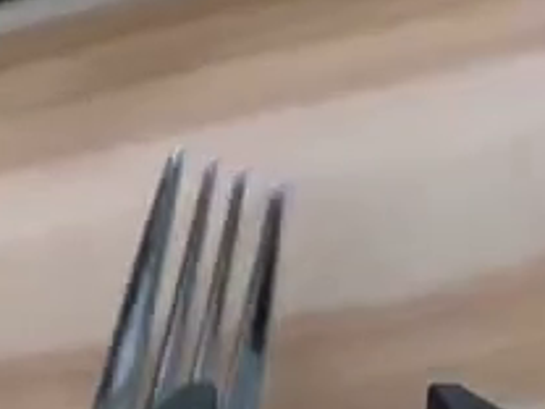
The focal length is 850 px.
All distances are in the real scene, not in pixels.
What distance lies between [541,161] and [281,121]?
4.4 centimetres

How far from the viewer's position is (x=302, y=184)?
14.4 centimetres

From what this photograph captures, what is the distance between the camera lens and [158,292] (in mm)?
140

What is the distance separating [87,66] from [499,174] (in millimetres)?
77

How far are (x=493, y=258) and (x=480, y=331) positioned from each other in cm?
1.2

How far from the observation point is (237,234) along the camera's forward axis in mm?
142

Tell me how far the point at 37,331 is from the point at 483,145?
0.080 metres

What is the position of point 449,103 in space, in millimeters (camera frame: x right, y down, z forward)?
(29, -17, 144)

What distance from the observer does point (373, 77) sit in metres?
0.148

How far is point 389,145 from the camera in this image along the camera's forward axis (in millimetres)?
143

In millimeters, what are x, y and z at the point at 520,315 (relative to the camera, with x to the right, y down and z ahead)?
(38, 17, 129)

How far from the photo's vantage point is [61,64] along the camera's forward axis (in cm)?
16.1

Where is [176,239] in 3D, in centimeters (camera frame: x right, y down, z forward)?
(-1.6, 0.6, 14.4)

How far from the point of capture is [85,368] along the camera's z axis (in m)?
0.138

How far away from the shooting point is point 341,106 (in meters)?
0.148

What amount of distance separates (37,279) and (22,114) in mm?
33

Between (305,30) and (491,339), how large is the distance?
64mm

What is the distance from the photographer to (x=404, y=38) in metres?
0.150
